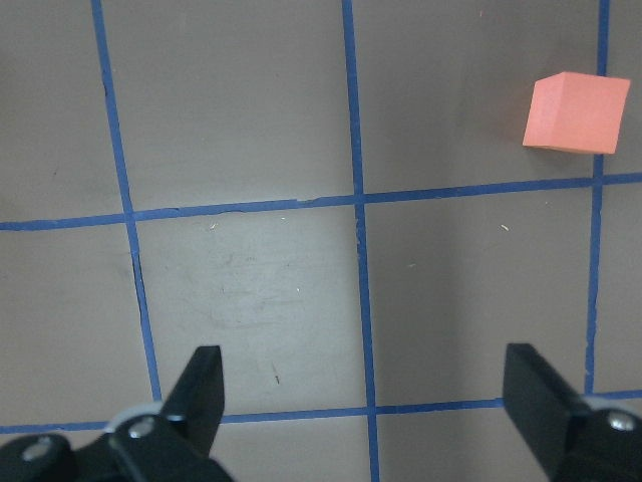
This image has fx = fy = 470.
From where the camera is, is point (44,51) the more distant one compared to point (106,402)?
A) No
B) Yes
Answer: A
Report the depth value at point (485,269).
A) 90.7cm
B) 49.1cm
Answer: B
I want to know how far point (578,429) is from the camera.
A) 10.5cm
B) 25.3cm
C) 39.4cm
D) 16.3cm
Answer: A
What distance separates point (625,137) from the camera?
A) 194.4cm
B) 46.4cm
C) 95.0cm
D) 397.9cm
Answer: B
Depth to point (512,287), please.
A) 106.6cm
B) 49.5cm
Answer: B
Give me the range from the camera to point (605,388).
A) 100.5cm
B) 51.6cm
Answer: B
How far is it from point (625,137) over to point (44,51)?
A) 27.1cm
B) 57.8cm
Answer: B
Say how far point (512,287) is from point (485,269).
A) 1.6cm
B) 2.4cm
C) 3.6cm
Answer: C
